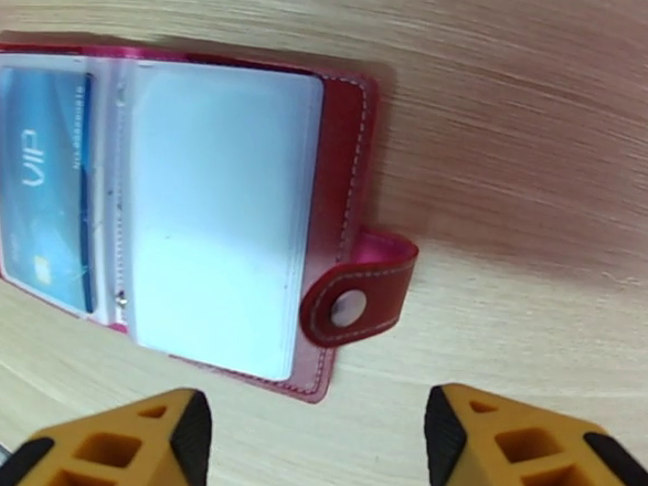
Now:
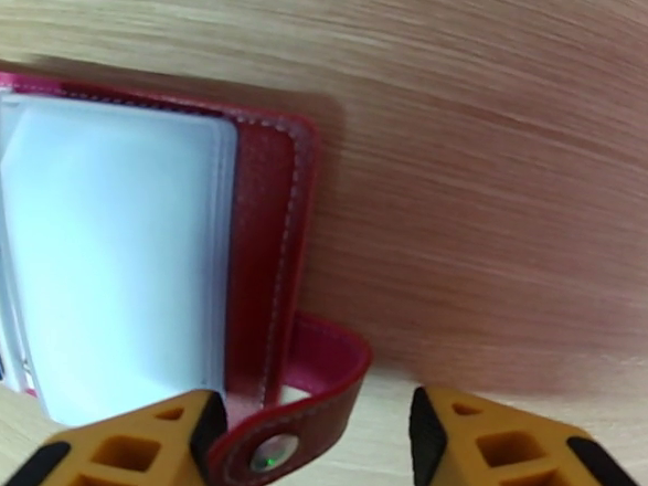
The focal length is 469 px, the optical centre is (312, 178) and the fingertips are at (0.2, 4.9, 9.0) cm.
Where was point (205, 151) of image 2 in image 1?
[300, 99]
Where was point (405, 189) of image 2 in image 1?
[439, 128]
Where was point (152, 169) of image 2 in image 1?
[260, 111]
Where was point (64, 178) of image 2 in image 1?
[185, 122]
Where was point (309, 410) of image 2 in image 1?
[375, 272]
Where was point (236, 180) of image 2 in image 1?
[321, 120]
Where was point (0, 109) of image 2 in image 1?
[134, 71]
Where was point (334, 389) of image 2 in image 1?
[394, 262]
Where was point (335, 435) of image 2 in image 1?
[394, 312]
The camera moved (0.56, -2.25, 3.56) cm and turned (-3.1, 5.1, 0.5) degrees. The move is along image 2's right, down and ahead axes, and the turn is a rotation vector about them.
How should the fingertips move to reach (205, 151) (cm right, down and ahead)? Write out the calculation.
Same point in image 1: (300, 99)
Lens distortion: small
With the camera's turn undone = (300, 99) rotated by (3.1, -5.1, -0.5) degrees = (257, 72)
Disparity in y = 72 - 151 = -79 px
Pixels from centre = 72 - 178 = -106 px
Depth = (focal length * move down - pixels from centre * move ahead) / disparity = (469 * (-2.25) - (-106) * 3.56) / (-79) = (-1055.25 - (-377.36)) / (-79) = -677.89 / (-79) = 8.6 cm
Right of the camera = (x - centre x) * depth / focal length = (205 - 312) * 8.6 / 469 = -2.0 cm
Down from the camera = (y - centre y) * depth / focal length = (151 - 178) * 8.6 / 469 = -0.5 cm
From the fingertips = (right, down, depth) - fingertips = (-2.0, -0.5, 8.6) - (0.2, 4.9, 9.0) = (-2.2, -5.4, -0.4) cm
Would the fingertips close on that exact spot? no
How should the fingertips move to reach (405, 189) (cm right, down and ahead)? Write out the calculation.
Same point in image 1: (439, 128)
Lens distortion: small
With the camera's turn undone = (439, 128) rotated by (3.1, -5.1, -0.5) degrees = (395, 102)
Disparity in y = 102 - 189 = -87 px
Pixels from centre = 102 - 178 = -76 px
Depth = (focal length * move down - pixels from centre * move ahead) / disparity = (469 * (-2.25) - (-76) * 3.56) / (-87) = (-1055.25 - (-270.56)) / (-87) = -784.69 / (-87) = 9.0 cm
Right of the camera = (x - centre x) * depth / focal length = (405 - 312) * 9.0 / 469 = 1.8 cm
Down from the camera = (y - centre y) * depth / focal length = (189 - 178) * 9.0 / 469 = 0.2 cm
From the fingertips = (right, down, depth) - fingertips = (1.8, 0.2, 9.0) - (0.2, 4.9, 9.0) = (1.6, -4.7, 0.0) cm
Would the fingertips close on that exact spot? no
